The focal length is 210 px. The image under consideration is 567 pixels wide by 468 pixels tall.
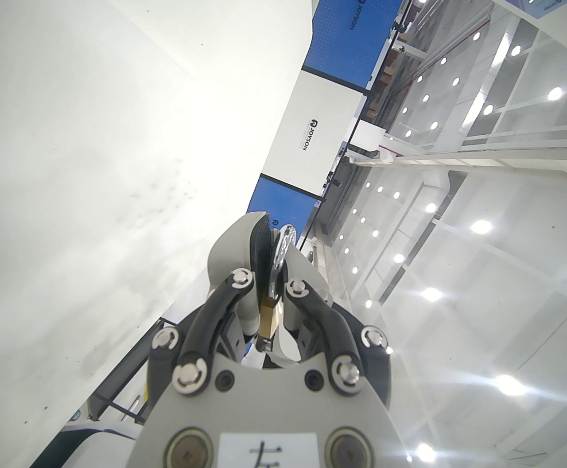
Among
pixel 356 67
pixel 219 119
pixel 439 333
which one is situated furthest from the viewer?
pixel 439 333

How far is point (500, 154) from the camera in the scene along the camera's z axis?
5665 millimetres

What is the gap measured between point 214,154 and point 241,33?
130 millimetres

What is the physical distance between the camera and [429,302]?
7.17 meters

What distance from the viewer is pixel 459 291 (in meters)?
6.61

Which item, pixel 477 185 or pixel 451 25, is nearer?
pixel 477 185

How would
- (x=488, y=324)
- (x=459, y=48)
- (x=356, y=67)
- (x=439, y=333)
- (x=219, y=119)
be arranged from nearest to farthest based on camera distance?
1. (x=219, y=119)
2. (x=356, y=67)
3. (x=488, y=324)
4. (x=439, y=333)
5. (x=459, y=48)

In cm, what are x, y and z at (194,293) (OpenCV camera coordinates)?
(-115.2, 84.4, 297.6)

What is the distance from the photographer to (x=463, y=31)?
776.1 centimetres

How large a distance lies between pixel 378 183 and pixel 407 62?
21.123 feet

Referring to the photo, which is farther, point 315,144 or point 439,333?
point 439,333

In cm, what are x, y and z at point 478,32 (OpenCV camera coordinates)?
(809.2, -803.6, 713.7)

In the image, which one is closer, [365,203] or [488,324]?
[488,324]

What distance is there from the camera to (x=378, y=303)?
358.26 inches

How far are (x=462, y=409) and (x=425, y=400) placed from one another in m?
1.03

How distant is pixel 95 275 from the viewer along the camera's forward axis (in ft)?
0.53

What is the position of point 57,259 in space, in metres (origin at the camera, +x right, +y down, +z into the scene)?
(-0.137, 0.016, 0.124)

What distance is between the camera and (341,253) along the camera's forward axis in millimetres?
11421

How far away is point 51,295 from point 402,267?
10360 mm

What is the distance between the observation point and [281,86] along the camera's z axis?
432 millimetres

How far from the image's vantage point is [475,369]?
5491 millimetres

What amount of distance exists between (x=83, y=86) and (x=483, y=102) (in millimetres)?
11771

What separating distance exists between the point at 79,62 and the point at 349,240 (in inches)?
475.02
